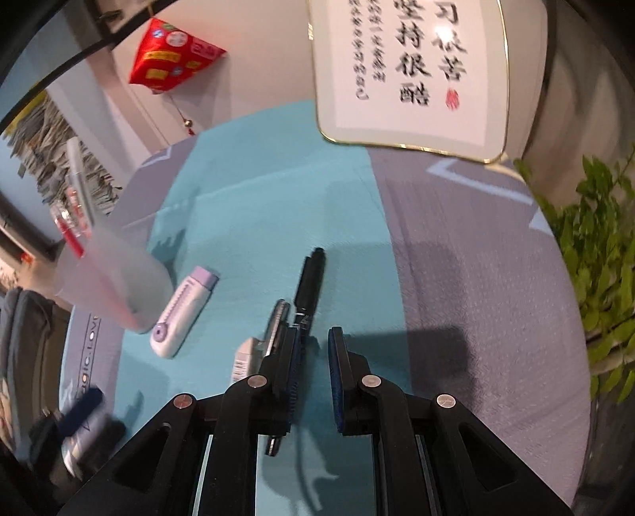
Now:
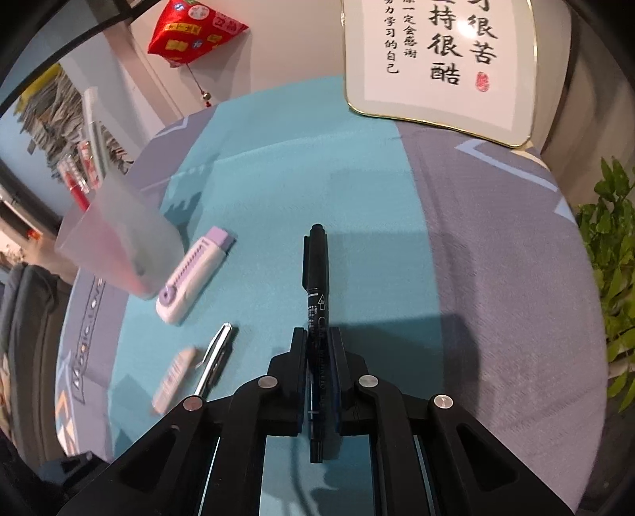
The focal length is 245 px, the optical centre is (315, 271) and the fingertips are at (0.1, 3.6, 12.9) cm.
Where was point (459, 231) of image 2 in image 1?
[428, 255]
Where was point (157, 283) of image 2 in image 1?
[150, 319]
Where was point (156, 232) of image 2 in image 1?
[145, 271]
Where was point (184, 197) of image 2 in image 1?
[170, 234]
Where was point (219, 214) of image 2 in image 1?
[202, 252]
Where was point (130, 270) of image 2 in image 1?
[124, 309]
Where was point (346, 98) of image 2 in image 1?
[318, 126]
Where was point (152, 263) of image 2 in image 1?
[143, 301]
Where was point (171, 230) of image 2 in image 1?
[159, 267]
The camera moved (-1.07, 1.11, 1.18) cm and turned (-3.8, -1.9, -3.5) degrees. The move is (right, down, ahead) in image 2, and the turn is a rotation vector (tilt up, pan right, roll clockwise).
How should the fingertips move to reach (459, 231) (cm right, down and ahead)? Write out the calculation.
Match in image 1: (428, 255)
Lens distortion: too large to triangulate
Depth by eye ≈ 13.8 cm
Right of the camera ≈ 9.3 cm
Down from the camera ≈ -2.6 cm
Offset = (right, down, depth) - fingertips = (9.3, -2.6, 13.8) - (0.1, 3.6, 12.9) = (9.2, -6.2, 0.9) cm
Between the fingers? no
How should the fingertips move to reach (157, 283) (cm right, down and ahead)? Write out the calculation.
Match in image 1: (150, 319)
Lens distortion: too large to triangulate
Depth by eye ≈ 16.6 cm
Right of the camera ≈ -12.6 cm
Down from the camera ≈ 1.0 cm
Offset = (right, down, depth) - fingertips = (-12.6, 1.0, 16.6) - (0.1, 3.6, 12.9) = (-12.7, -2.6, 3.7) cm
Between the fingers? no
